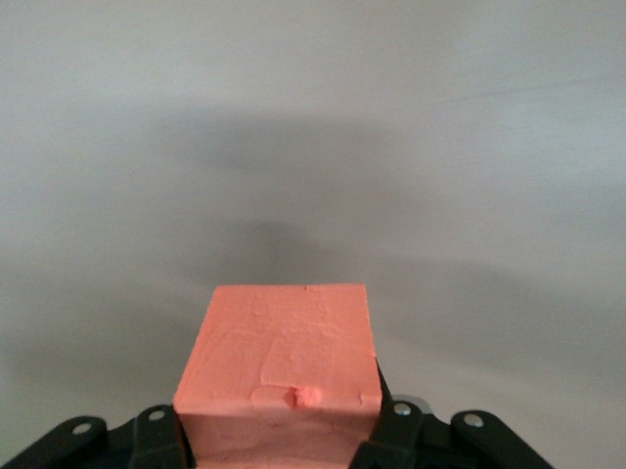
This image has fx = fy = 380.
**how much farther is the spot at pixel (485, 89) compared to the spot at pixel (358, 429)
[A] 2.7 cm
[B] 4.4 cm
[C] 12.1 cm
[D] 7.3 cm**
C

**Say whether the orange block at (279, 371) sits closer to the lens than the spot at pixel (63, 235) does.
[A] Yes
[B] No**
A

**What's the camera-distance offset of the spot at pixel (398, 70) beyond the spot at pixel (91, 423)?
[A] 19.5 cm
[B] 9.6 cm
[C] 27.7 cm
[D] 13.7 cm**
D

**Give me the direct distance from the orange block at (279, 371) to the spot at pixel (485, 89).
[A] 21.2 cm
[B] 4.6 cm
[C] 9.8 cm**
A

